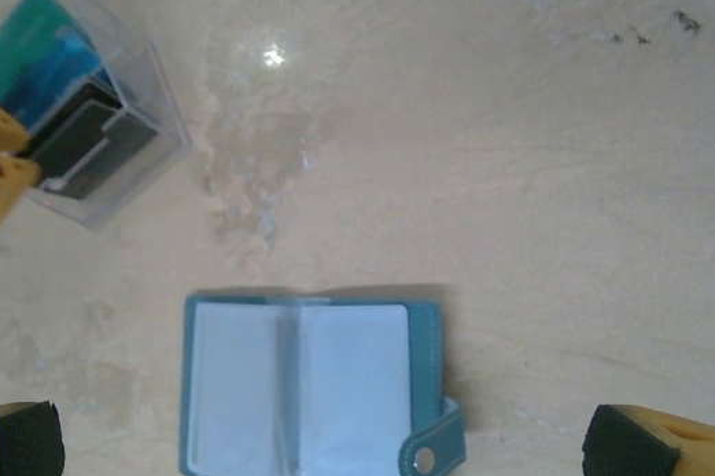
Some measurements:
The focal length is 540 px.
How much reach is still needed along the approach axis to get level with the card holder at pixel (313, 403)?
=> 13.5 cm along the approach axis.
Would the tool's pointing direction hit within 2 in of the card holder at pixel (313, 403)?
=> no
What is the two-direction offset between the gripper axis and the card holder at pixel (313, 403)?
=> It's 0.3 cm left and 12.5 cm down in the gripper's frame.
